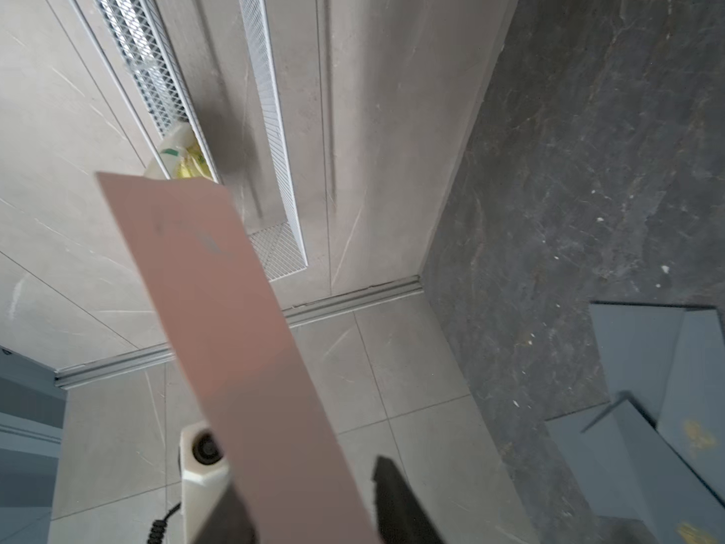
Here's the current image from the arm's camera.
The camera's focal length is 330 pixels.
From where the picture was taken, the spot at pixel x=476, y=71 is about 50 centimeters away.
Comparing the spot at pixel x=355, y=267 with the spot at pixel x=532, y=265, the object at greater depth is the spot at pixel x=355, y=267.
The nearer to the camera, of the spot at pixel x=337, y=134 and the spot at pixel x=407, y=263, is the spot at pixel x=337, y=134.
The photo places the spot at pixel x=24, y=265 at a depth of 47 centimeters.
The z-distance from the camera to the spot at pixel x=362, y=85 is 45 centimeters.
